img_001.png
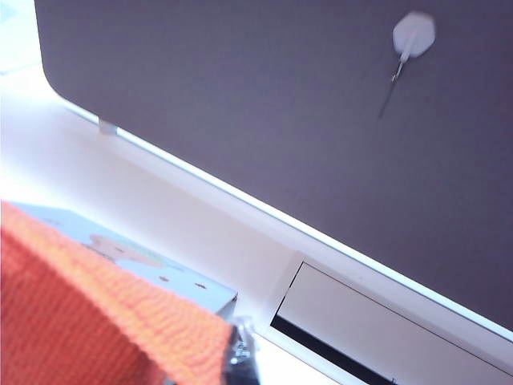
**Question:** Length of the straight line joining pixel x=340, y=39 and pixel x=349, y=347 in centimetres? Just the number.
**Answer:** 28.0

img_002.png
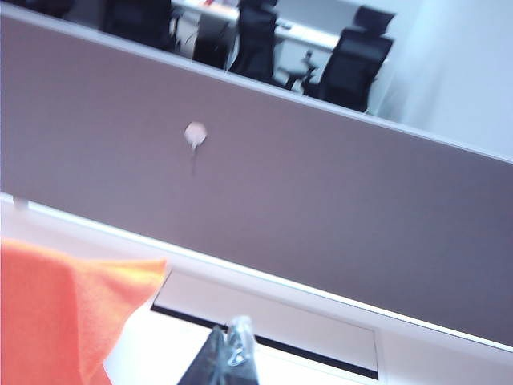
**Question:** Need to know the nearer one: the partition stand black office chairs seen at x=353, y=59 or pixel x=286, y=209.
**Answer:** pixel x=286, y=209

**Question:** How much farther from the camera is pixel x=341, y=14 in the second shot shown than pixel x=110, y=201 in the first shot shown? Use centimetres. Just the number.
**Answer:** 245.7

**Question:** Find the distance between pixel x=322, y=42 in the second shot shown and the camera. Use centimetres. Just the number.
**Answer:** 273.9

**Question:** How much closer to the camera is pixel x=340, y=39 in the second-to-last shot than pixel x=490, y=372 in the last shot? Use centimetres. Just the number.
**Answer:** 31.2

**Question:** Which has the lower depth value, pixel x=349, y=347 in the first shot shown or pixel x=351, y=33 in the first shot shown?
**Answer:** pixel x=351, y=33 in the first shot shown

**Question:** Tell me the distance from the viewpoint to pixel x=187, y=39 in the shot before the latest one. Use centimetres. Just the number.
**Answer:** 36.8

